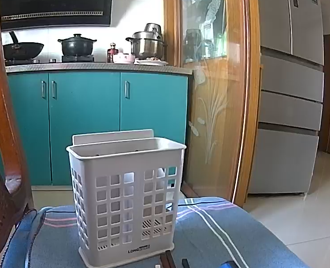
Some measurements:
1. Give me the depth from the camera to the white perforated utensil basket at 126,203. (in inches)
13.1 inches
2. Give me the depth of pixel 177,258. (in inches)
14.4 inches
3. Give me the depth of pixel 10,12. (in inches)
64.0 inches
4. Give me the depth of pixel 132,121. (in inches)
65.3 inches
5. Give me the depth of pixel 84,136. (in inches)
14.2 inches
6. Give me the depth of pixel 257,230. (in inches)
17.0 inches
